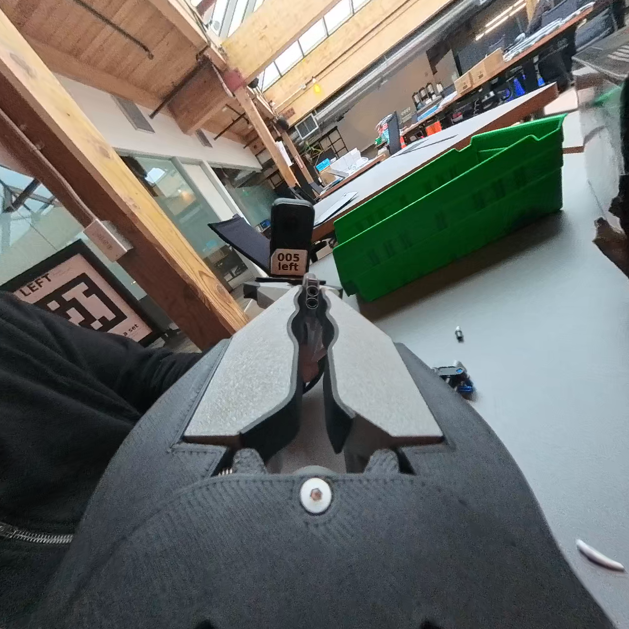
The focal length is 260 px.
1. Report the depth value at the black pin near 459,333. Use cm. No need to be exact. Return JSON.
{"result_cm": 25}
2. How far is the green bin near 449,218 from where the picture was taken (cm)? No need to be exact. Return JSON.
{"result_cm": 33}
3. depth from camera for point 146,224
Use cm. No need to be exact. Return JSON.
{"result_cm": 87}
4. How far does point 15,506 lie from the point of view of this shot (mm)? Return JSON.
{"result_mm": 235}
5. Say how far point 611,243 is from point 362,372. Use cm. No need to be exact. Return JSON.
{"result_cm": 23}
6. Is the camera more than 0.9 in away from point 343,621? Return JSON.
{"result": true}
